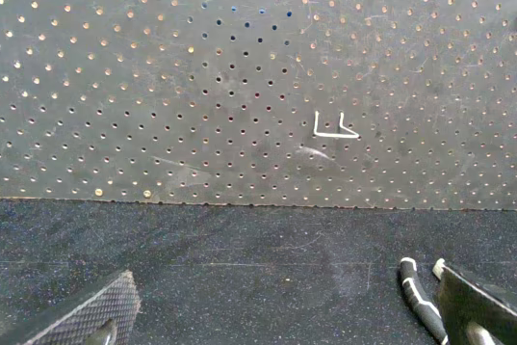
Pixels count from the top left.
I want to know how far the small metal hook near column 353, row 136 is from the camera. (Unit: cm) The small metal hook near column 353, row 136 lies at roughly 31.7 centimeters from the camera.
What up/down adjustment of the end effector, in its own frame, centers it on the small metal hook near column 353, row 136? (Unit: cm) The gripper's vertical error to the small metal hook near column 353, row 136, expressed in its own frame, is 3.5 centimeters down.
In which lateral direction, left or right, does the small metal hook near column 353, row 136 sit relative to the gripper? To grasp the small metal hook near column 353, row 136, the jaws have to slide right.
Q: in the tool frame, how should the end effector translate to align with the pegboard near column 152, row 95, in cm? To aim the arm at the pegboard, jog it 14.1 centimeters to the left and 0.4 centimeters up.
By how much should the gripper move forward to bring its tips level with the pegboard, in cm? Along the gripper's pointing direction, the pegboard lies ahead of the fingertips by 23.1 centimeters.
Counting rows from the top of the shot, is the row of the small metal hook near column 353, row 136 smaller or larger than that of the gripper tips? The row number is smaller for the small metal hook near column 353, row 136.
